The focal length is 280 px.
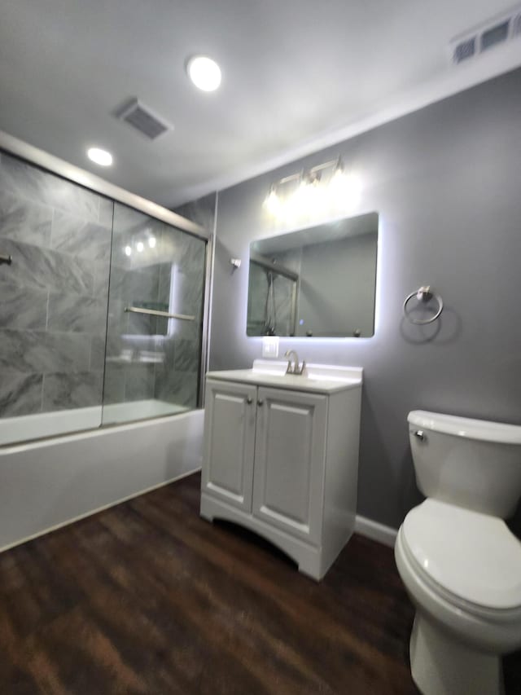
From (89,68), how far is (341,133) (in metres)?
1.35

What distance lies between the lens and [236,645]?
91 cm

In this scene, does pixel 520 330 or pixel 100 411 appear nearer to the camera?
pixel 520 330

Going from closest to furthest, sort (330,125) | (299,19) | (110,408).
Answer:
(299,19), (330,125), (110,408)

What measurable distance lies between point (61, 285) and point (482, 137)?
2.70 meters

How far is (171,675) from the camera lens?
821 millimetres

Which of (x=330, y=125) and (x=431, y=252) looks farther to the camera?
(x=330, y=125)

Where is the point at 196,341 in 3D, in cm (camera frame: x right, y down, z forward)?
(-55, -5, 240)

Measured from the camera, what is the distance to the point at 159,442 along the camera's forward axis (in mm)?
1888

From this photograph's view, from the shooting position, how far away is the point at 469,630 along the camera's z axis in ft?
2.22

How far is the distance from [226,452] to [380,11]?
79.1 inches

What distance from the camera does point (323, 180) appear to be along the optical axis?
1.75 metres

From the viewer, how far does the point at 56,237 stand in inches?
81.4

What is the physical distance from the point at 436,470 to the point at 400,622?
21.9 inches

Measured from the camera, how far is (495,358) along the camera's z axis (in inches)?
48.2

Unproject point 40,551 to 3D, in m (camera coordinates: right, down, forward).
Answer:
(-1.01, 0.93, 1.28)

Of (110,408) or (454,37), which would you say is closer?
(454,37)

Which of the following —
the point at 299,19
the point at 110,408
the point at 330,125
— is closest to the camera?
the point at 299,19

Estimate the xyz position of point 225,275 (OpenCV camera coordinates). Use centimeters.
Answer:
(-28, -57, 224)

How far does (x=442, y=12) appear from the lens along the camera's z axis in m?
1.08

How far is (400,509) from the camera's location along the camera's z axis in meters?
1.43

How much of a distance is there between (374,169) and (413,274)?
651mm

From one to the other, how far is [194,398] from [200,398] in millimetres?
59
